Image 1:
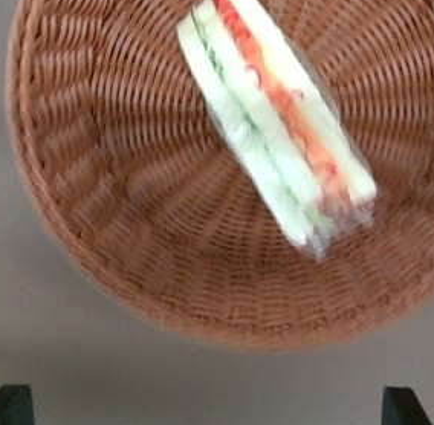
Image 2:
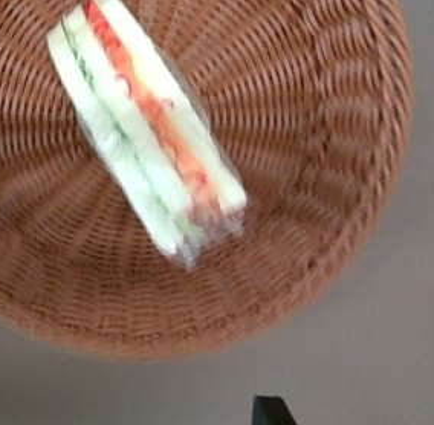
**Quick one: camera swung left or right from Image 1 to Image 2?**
right

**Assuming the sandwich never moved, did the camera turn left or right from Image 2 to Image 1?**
left

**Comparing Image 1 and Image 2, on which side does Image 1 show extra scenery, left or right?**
left

